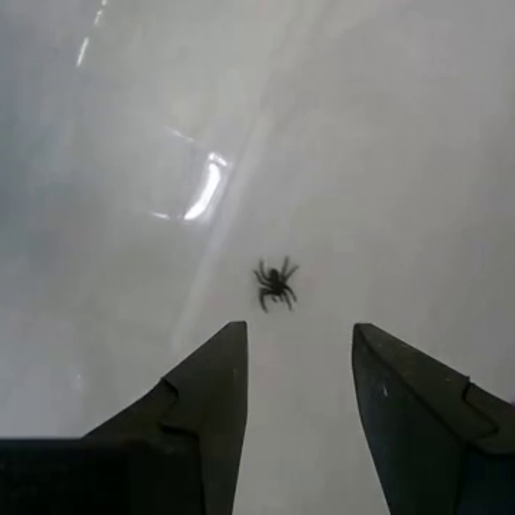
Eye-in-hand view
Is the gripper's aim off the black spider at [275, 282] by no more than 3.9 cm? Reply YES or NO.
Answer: NO
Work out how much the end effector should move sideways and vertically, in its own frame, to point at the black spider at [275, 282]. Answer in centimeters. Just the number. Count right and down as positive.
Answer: [-0.2, 5.1]
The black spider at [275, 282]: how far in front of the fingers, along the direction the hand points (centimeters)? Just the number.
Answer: 16.2
